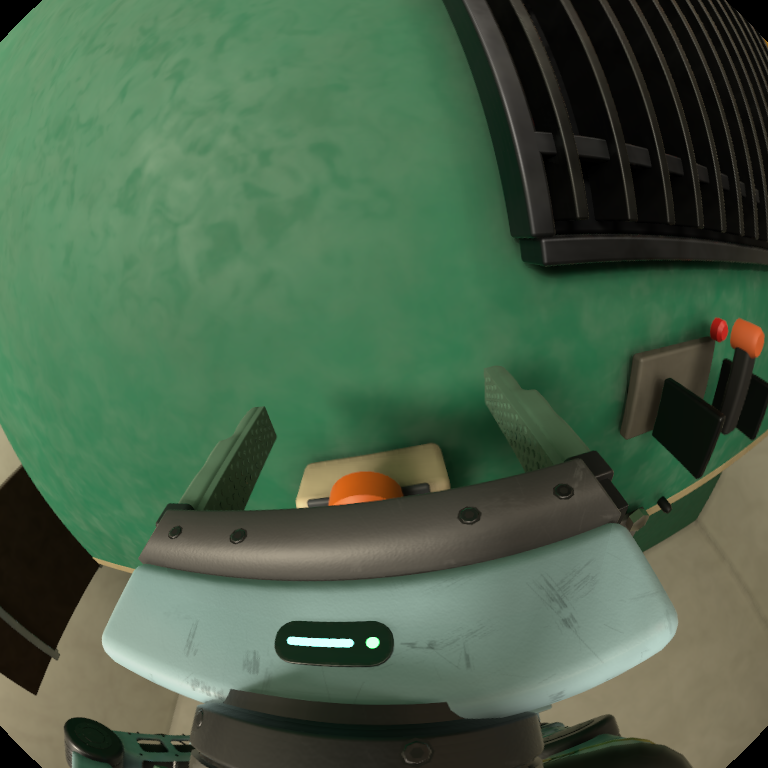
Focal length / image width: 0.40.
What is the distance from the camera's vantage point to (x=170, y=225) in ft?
0.575

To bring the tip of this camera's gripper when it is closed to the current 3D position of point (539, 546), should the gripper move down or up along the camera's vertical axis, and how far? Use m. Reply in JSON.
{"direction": "down", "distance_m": 0.019}

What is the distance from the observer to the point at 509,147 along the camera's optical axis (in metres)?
0.135

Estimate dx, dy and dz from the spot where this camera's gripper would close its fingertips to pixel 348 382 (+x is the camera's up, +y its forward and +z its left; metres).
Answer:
(0.011, 0.081, 0.022)

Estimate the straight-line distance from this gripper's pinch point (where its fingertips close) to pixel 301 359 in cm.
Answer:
9.6

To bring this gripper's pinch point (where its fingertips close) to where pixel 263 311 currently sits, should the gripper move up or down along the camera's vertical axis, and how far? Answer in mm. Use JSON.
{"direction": "up", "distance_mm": 63}

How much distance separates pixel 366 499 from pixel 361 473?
0.073ft

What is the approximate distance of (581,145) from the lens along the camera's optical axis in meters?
0.123

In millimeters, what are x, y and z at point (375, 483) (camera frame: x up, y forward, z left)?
(-63, 189, 5)

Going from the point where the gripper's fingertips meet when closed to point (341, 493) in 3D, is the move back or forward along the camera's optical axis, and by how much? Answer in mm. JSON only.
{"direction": "forward", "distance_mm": 32}

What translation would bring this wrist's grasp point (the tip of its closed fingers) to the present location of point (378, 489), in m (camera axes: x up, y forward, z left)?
(-0.055, 0.032, -0.002)

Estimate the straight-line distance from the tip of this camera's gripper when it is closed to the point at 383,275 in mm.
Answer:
96

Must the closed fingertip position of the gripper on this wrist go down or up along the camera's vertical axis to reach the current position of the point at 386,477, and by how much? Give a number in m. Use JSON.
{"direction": "down", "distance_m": 0.051}

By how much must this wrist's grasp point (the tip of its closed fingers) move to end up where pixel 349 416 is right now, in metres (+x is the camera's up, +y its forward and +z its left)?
(-0.016, 0.094, 0.023)

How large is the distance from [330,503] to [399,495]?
0.045m

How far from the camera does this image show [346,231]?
0.612ft

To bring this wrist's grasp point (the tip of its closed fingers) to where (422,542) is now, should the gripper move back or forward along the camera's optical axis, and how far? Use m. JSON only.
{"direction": "back", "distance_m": 0.100}

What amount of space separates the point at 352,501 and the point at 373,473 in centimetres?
2.6

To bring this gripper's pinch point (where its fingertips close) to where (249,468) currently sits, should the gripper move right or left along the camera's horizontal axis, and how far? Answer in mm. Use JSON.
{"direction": "left", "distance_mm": 53}

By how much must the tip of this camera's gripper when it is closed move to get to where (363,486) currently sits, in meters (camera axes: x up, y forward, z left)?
(-0.053, 0.033, 0.008)
